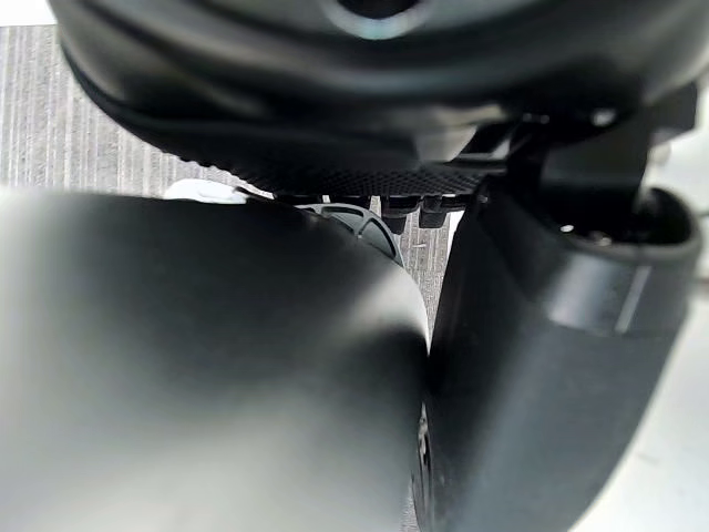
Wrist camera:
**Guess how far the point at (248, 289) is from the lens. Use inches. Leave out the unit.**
2.3

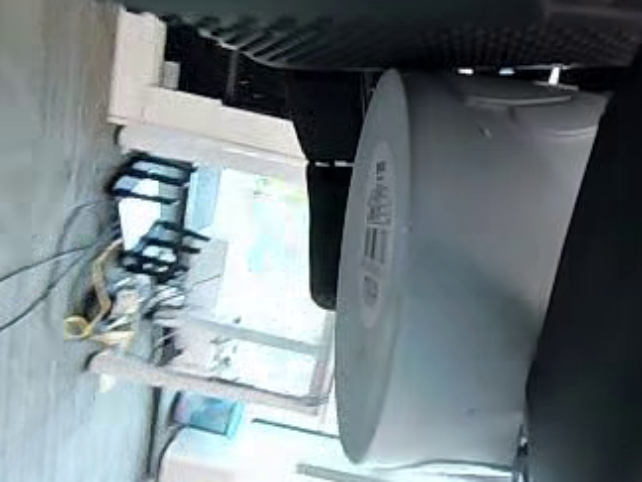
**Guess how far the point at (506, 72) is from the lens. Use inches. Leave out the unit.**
3.6

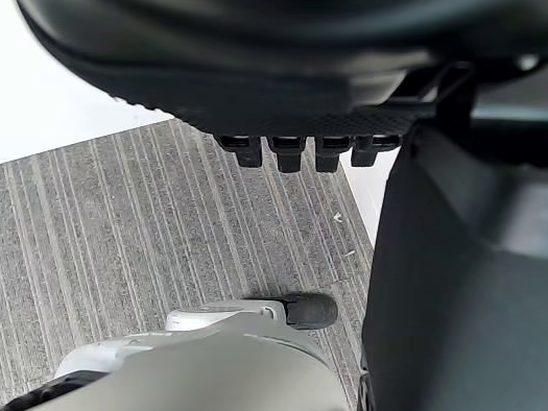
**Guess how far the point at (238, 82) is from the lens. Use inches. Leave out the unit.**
2.2

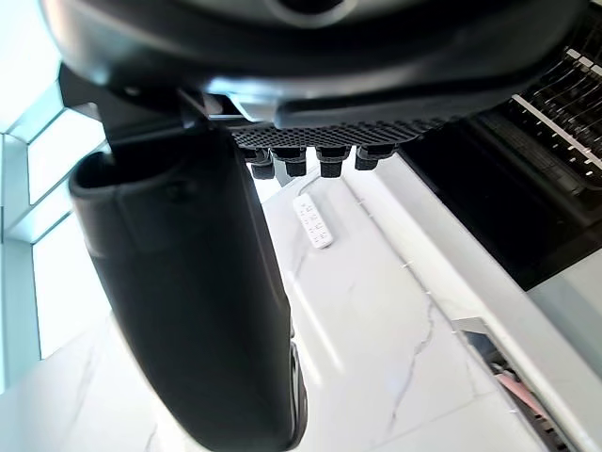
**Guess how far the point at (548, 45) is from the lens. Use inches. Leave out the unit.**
1.8

